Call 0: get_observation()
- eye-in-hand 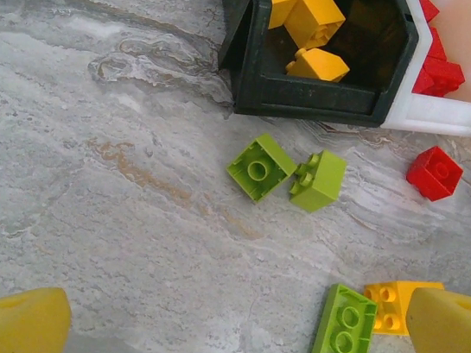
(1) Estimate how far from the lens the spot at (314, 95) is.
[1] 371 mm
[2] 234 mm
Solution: 2
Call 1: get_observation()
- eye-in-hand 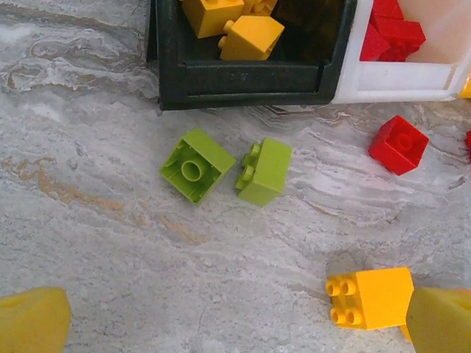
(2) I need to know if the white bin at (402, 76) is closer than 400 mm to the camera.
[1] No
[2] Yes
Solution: 2
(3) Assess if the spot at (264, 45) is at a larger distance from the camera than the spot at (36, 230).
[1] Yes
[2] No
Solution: 1
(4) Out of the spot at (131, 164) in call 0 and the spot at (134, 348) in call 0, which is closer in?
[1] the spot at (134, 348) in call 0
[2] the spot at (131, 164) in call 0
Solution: 1
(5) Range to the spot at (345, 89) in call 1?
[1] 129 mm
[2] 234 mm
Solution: 2
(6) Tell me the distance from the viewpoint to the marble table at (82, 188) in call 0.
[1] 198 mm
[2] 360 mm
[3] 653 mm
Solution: 1
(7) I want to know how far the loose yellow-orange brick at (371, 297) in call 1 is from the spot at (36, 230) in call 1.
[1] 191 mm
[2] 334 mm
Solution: 1
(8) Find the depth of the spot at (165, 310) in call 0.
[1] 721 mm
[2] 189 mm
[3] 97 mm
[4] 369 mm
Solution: 2
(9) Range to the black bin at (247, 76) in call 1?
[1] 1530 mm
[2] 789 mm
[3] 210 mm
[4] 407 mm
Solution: 3
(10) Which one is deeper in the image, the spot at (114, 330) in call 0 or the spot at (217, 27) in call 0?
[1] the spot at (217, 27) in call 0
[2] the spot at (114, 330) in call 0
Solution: 1
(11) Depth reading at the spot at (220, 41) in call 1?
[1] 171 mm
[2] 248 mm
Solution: 2
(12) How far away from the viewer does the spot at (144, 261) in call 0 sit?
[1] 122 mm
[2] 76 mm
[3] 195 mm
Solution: 3
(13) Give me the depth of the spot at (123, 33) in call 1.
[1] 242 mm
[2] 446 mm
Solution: 1
